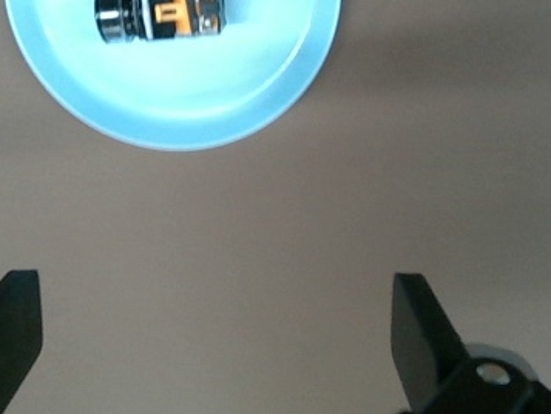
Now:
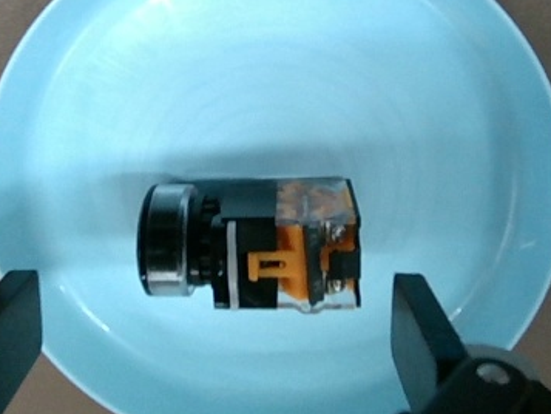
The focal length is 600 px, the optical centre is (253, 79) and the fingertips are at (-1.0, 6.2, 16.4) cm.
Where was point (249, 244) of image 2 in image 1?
[155, 0]
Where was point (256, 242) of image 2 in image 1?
out of view
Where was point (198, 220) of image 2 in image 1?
out of view
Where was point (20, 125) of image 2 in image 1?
out of view
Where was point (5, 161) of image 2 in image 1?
out of view
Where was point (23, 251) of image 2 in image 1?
[35, 34]
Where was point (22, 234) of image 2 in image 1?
[32, 22]
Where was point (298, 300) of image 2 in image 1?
[185, 32]
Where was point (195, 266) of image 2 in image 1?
[128, 21]
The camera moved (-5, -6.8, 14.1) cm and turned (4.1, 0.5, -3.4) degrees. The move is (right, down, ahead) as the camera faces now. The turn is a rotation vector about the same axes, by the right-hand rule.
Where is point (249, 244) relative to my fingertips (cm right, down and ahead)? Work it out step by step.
Match in image 1: (155, 0)
Lens distortion: small
With the camera's turn undone = (155, 0) rotated by (-4.1, -0.5, 3.4) degrees = (154, 37)
Parallax in y = 37 - 244 = -207 px
Pixels from centre = 37 - 79 = -42 px
Depth = (focal length * move down - pixels from centre * move ahead) / parallax = (600 * (-6.8) - (-42) * 14.1) / (-207) = (-4080 - (-592.2)) / (-207) = -3487.8 / (-207) = 16.8 cm
Right of the camera = (x - centre x) * depth / focal length = (249 - 253) * 16.8 / 600 = -0.1 cm
Down from the camera = (y - centre y) * depth / focal length = (244 - 79) * 16.8 / 600 = 4.6 cm
From the fingertips = (right, down, depth) - fingertips = (-0.1, 4.6, 16.8) - (-1.0, 6.2, 16.4) = (0.9, -1.6, 0.4) cm
Between the fingers? maybe
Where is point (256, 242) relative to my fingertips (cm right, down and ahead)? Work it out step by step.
Match in image 1: out of view, so can't triangulate
Depth ~ 17.2 cm
Right of the camera = (x - centre x) * depth / focal length = (256 - 253) * 17.2 / 600 = 0.1 cm
Down from the camera = (y - centre y) * depth / focal length = (242 - 79) * 17.2 / 600 = 4.7 cm
From the fingertips = (right, down, depth) - fingertips = (0.1, 4.7, 17.2) - (-1.0, 6.2, 16.4) = (1.1, -1.5, 0.8) cm
Between the fingers? maybe
